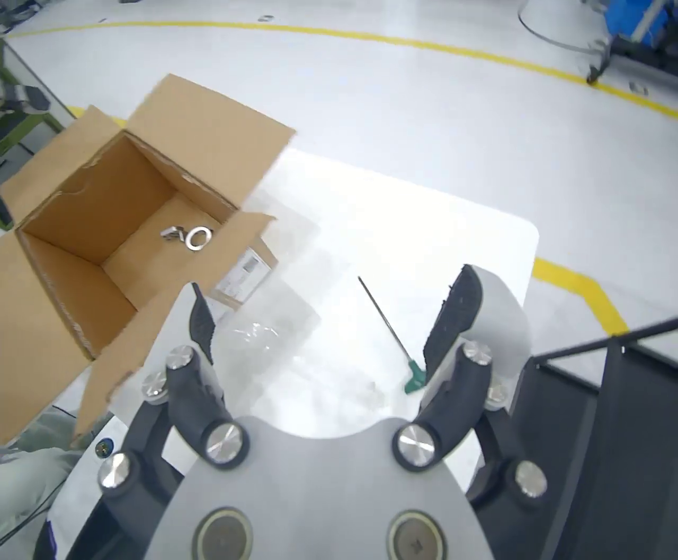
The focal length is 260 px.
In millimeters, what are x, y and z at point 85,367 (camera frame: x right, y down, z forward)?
(-257, 102, 255)

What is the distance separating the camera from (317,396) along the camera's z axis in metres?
0.365

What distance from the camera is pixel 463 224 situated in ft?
1.432

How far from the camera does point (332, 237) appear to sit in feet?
1.504

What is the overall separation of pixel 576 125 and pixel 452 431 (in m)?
2.032

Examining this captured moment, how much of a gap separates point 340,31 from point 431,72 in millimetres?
935

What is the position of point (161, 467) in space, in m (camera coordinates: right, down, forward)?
(-0.047, 0.056, 0.068)

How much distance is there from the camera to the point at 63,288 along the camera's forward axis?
330 mm

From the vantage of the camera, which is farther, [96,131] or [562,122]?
[562,122]

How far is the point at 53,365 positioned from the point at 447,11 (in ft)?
10.345

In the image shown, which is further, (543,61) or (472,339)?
(543,61)

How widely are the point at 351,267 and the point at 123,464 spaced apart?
38.6 cm

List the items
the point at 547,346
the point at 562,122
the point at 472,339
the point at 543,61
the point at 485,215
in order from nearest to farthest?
the point at 472,339
the point at 485,215
the point at 547,346
the point at 562,122
the point at 543,61

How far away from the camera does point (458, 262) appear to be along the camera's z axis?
411 mm

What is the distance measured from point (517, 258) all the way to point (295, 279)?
0.374m

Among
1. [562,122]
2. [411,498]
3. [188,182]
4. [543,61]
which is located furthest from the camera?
[543,61]

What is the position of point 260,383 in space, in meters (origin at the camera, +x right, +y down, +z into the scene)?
(-0.102, 0.170, 0.383)

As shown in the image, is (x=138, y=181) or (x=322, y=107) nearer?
(x=138, y=181)

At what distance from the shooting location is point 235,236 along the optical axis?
233mm

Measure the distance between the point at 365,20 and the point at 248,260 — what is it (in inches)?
106.24

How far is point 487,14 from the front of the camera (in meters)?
1.865

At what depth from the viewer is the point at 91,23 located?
2.792m

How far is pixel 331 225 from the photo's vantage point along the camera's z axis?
0.469 metres
